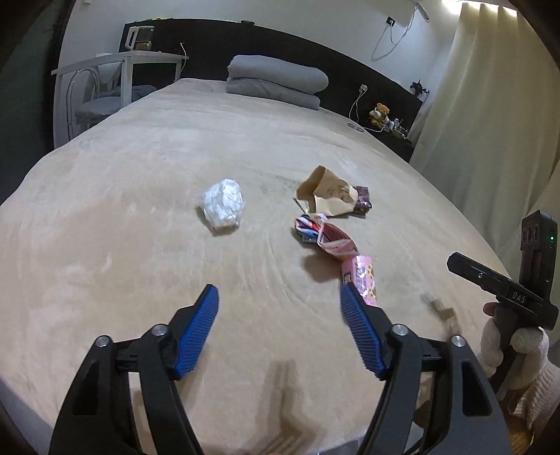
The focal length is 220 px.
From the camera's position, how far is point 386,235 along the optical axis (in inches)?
13.00

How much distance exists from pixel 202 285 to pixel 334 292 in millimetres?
140

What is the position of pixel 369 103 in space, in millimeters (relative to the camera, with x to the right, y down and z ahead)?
(866, -1270, 1710)

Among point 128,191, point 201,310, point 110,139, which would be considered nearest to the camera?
point 201,310

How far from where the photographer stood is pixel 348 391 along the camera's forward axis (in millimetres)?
155

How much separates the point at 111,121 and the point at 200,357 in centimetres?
63.8

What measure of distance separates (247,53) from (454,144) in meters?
1.852

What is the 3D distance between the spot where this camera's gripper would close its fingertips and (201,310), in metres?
0.054

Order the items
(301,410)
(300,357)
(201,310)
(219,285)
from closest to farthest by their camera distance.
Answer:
(201,310) < (301,410) < (300,357) < (219,285)

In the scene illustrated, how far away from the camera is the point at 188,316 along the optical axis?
8.2cm

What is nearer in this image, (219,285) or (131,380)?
(131,380)

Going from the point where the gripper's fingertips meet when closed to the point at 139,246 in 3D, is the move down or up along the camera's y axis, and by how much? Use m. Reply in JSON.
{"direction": "up", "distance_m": 0.022}

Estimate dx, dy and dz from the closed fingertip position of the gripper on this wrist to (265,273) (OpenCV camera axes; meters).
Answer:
(-0.016, 0.007, 0.092)

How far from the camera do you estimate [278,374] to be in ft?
0.501

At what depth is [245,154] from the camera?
38.6cm

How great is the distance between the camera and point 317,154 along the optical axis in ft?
1.648

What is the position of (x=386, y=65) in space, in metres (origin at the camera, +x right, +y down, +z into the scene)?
(1.050, -1.677, 1.469)

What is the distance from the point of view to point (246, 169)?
33.3cm

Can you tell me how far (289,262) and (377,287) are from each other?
11.9cm

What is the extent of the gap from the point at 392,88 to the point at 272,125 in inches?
75.35

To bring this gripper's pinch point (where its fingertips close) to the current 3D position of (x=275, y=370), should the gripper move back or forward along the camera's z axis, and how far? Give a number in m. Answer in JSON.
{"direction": "forward", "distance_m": 0.024}

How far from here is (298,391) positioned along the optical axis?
14.6cm

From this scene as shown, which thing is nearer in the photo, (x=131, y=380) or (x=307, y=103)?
(x=131, y=380)

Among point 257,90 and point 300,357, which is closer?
point 300,357

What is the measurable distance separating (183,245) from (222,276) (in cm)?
5.4

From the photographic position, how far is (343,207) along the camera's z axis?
12.89 inches

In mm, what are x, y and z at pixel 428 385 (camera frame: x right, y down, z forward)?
(172, 177, 159)
